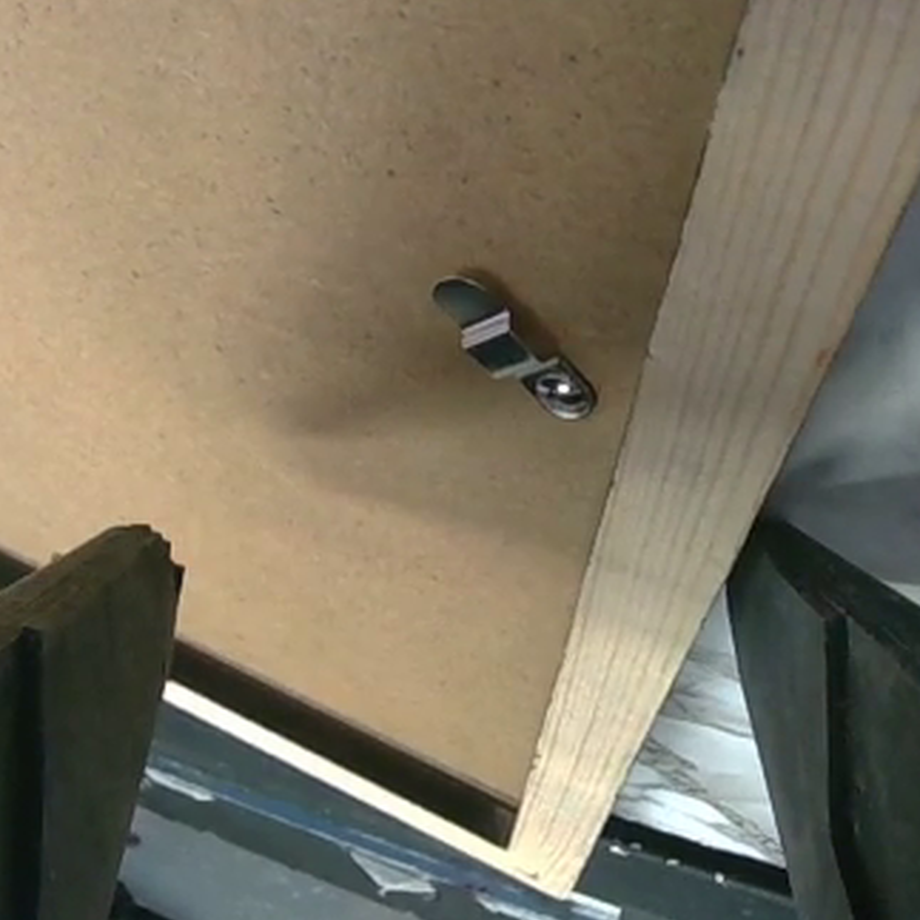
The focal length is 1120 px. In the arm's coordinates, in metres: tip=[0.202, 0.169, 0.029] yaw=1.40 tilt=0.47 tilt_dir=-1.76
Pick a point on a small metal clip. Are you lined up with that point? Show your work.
Small metal clip: pixel (505, 348)
Going straight down, the gripper lands at: (495, 474)
Error right in the picture ≈ 0.002 m
Error up in the picture ≈ 0.029 m
Picture right, in the arm's axes = (cos(yaw), sin(yaw)) = (cos(1.40), sin(1.40)) = (0.170, 0.985)
Picture up, in the arm's axes = (-sin(yaw), cos(yaw)) = (-0.985, 0.170)
Move = error right × picture right + error up × picture up = 0.002 × (0.170, 0.985) + 0.029 × (-0.985, 0.170) = (-0.028, 0.007) m
New position = tip + move = (0.202, 0.169) + (-0.028, 0.007) = (0.174, 0.176) m
Distance to move = √((-0.028)² + 0.007²) = 0.029 m
Lined up (within 0.02 m)? 0.029 ≥ 0.02, so no
